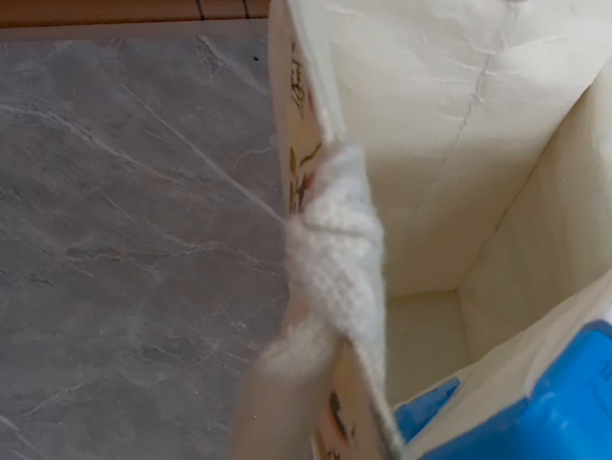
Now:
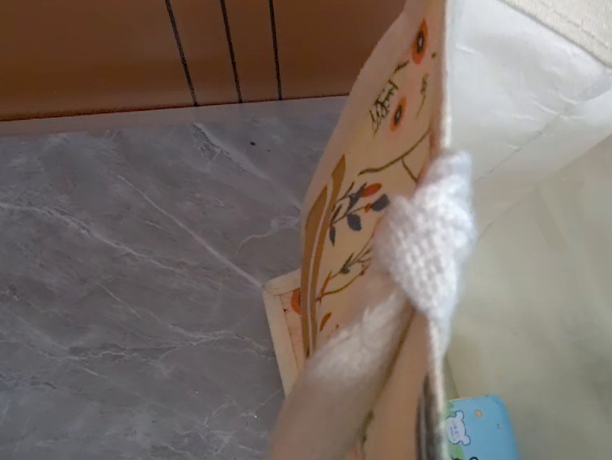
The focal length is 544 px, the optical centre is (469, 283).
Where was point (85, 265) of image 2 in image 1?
[85, 170]
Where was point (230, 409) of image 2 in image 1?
[220, 317]
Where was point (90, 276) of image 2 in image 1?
[90, 181]
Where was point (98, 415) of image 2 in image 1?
[92, 314]
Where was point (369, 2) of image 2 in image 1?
out of view
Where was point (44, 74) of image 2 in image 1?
out of view
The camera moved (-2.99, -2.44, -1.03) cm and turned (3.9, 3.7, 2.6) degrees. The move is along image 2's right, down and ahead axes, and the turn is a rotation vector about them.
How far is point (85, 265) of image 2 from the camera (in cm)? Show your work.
Match in image 1: (85, 170)
Lens distortion: small, but non-square pixels can throw off triangulation
Depth by eye ~ 38.6 cm
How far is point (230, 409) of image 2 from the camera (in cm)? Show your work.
Match in image 1: (220, 317)
Lens distortion: small, but non-square pixels can throw off triangulation
Depth by eye ~ 36.5 cm
